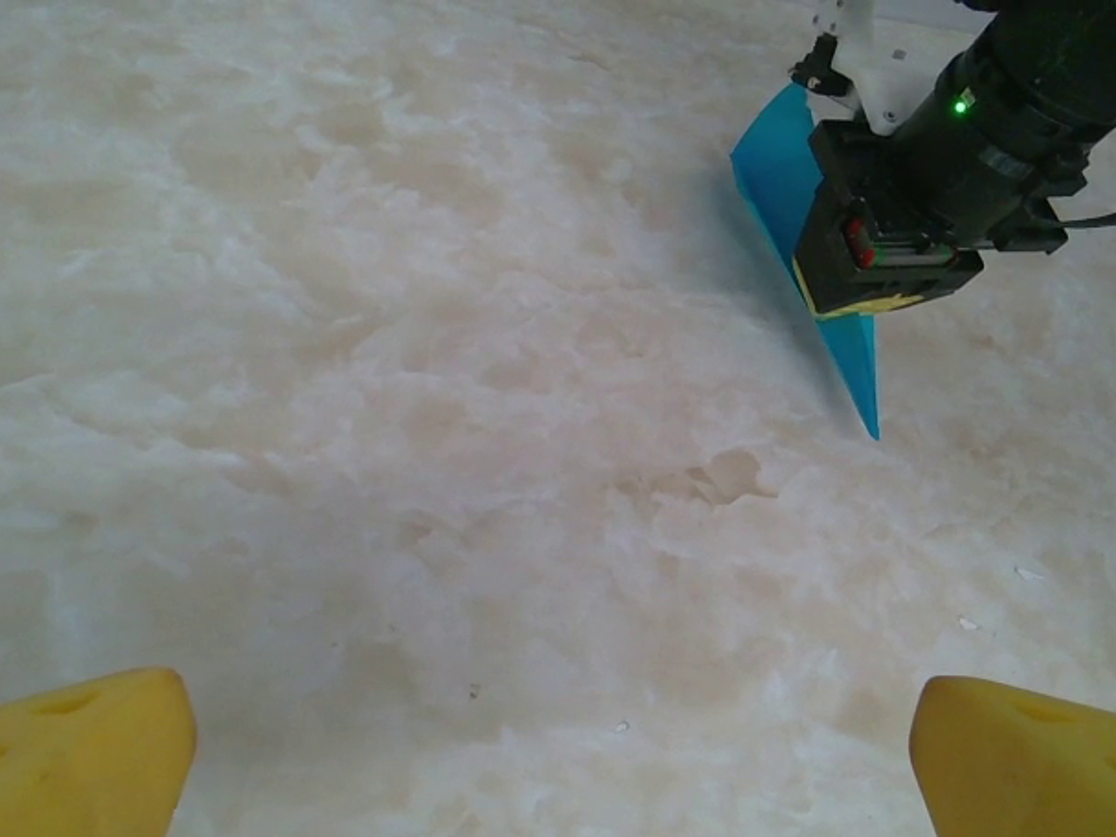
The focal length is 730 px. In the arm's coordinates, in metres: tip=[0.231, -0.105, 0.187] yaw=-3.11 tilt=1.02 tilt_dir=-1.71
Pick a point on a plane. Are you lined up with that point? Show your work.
Plane: pixel (856, 358)
Going straight down, the gripper lands at: (412, 813)
Offset right in the picture ≈ 0.198 m
Offset up in the picture ≈ 0.207 m
Picture right, in the arm's axes = (cos(yaw), sin(yaw)) = (cos(-3.11), sin(-3.11)) = (-1.000, -0.032)
Picture up, in the arm's axes = (-sin(yaw), cos(yaw)) = (0.032, -1.000)
Move = offset right × picture right + offset up × picture up = 0.198 × (-1.000, -0.032) + 0.207 × (0.032, -1.000) = (-0.191, -0.213) m
New position = tip + move = (0.231, -0.105) + (-0.191, -0.213) = (0.040, -0.318) m
Length of the move = √((-0.191)² + (-0.213)²) = 0.286 m
Lined up (within 0.02 m)? 0.286 ≥ 0.02, so no
